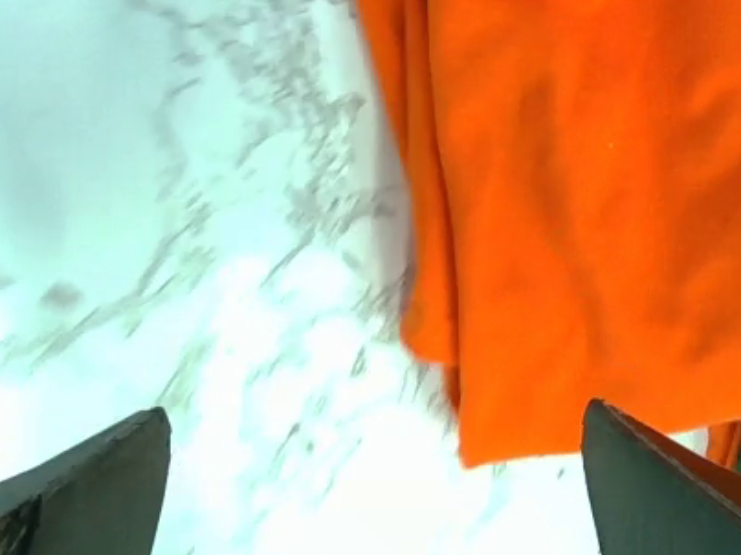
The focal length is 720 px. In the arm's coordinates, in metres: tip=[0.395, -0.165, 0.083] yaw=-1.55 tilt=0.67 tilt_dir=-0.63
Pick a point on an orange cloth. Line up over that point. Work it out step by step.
Orange cloth: pixel (633, 81)
Where the gripper would land: (263, 318)
Gap right in the picture ≈ 0.110 m
Gap up in the picture ≈ 0.066 m
Picture right, in the arm's axes = (cos(yaw), sin(yaw)) = (cos(-1.55), sin(-1.55)) = (0.021, -1.000)
Picture up, in the arm's axes = (-sin(yaw), cos(yaw)) = (1.000, 0.021)
Move = gap right × picture right + gap up × picture up = 0.110 × (0.021, -1.000) + 0.066 × (1.000, 0.021) = (0.068, -0.109) m
Goal = tip + move = (0.395, -0.165) + (0.068, -0.109) = (0.463, -0.274) m
Length of the move = √(0.068² + (-0.109)²) = 0.128 m
Lined up already (within 0.02 m)? 0.128 ≥ 0.02, so no
